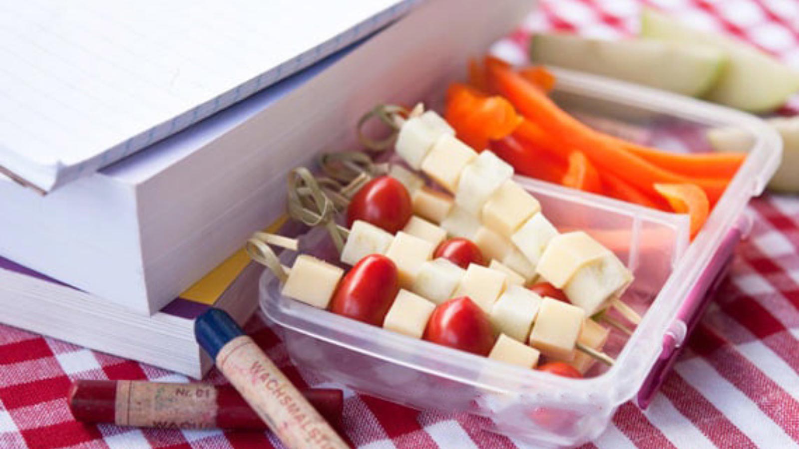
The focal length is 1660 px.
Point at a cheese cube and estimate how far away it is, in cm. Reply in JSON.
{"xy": [568, 256], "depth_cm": 52.6}
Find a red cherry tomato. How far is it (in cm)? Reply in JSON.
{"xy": [461, 327], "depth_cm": 50.2}
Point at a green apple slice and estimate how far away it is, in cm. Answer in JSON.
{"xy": [633, 60], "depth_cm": 68.9}
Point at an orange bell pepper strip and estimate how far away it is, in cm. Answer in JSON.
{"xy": [590, 136], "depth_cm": 60.3}
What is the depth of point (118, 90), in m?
0.521
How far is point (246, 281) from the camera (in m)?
0.545
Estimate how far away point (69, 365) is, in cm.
53.0
